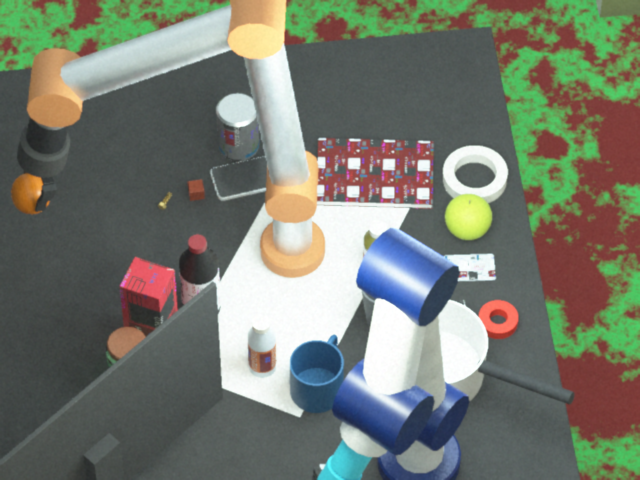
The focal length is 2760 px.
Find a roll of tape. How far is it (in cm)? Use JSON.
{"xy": [502, 311], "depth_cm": 472.2}
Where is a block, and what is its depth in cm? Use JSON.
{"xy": [196, 190], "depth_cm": 485.5}
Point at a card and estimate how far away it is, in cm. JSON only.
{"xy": [474, 266], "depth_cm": 479.2}
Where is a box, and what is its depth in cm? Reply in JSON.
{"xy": [147, 295], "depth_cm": 452.7}
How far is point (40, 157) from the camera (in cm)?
453.5
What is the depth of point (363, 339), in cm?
470.6
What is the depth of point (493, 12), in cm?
621.5
